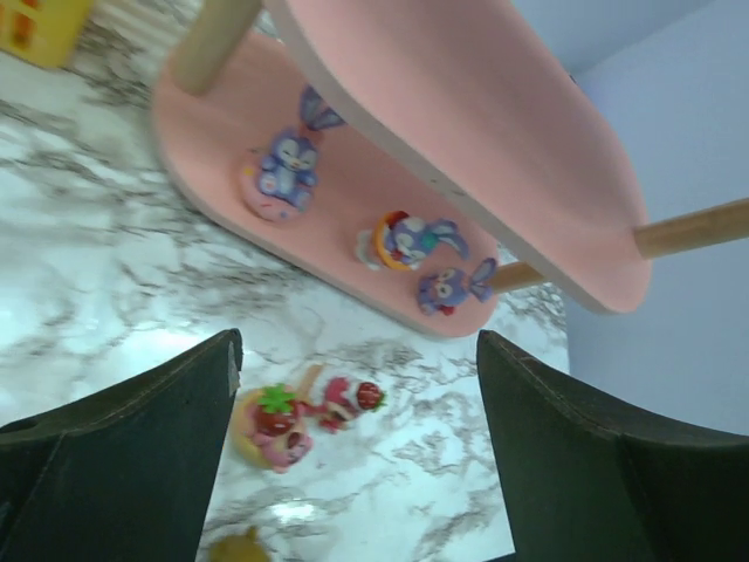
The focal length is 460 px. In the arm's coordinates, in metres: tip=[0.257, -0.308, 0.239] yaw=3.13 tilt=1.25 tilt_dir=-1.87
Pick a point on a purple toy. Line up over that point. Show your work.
Purple toy: at (442, 292)
Where the gripper would land: (160, 380)
Error right in the picture ≈ 0.219 m
Error up in the picture ≈ 0.086 m
Picture right, in the arm's axes = (cos(yaw), sin(yaw)) = (cos(3.13), sin(3.13)) = (-1.000, 0.012)
Picture up, in the arm's axes = (-sin(yaw), cos(yaw)) = (-0.012, -1.000)
Move = error right * picture right + error up * picture up = 0.219 * (-1.000, 0.012) + 0.086 * (-0.012, -1.000) = (-0.220, -0.083) m
Target = tip + move = (0.257, -0.308) + (-0.220, -0.083) = (0.037, -0.391) m
Length of the move = sqrt((-0.220)^2 + (-0.083)^2) = 0.235 m
Lined up before moving (within 0.02 m)? 0.235 >= 0.02, so no
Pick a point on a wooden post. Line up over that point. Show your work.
Wooden post: at (222, 24)
Where the gripper would land: (160, 380)
Error right in the picture ≈ -0.019 m, ignoring height (the point only appears right of the landing spot because of the viewpoint)
Error up in the picture ≈ 0.203 m
Picture right, in the arm's axes = (cos(yaw), sin(yaw)) = (cos(3.13), sin(3.13)) = (-1.000, 0.012)
Picture up, in the arm's axes = (-sin(yaw), cos(yaw)) = (-0.012, -1.000)
Move = error right * picture right + error up * picture up = -0.019 * (-1.000, 0.012) + 0.203 * (-0.012, -1.000) = (0.017, -0.203) m
Target = tip + move = (0.257, -0.308) + (0.017, -0.203) = (0.274, -0.511) m
Length of the move = sqrt(0.017^2 + (-0.203)^2) = 0.204 m
Lined up before moving (within 0.02 m)? 0.204 >= 0.02, so no
